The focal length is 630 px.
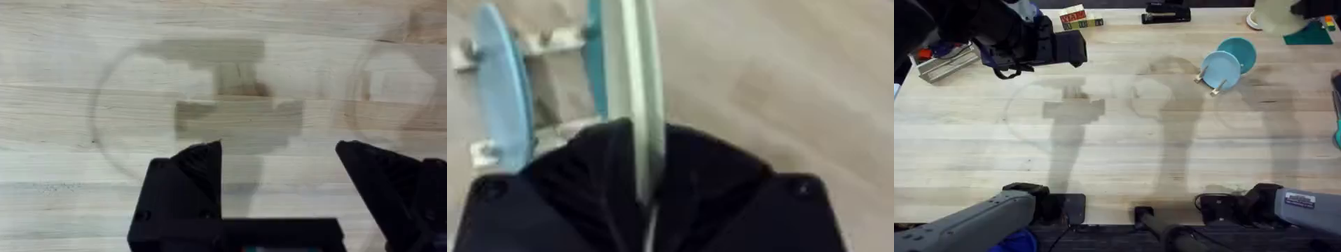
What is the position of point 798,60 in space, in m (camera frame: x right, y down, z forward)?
(0.100, -0.052, 0.495)

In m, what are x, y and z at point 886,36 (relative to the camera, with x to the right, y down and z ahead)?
(0.175, -0.073, 0.515)

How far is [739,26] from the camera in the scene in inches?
19.06

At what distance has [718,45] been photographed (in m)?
0.480

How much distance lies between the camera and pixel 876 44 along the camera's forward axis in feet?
1.681

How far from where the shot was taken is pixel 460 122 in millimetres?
431

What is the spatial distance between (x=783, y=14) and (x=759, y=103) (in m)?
0.074

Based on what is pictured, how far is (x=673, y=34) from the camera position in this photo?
47.1cm

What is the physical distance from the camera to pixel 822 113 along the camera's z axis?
0.498 m

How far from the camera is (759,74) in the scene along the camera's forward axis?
487 mm

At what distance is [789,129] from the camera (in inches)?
19.33

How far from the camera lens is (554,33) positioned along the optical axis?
0.432 meters

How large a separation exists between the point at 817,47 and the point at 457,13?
0.275 meters

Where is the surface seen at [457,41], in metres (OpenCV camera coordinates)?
(-0.150, -0.059, 0.432)
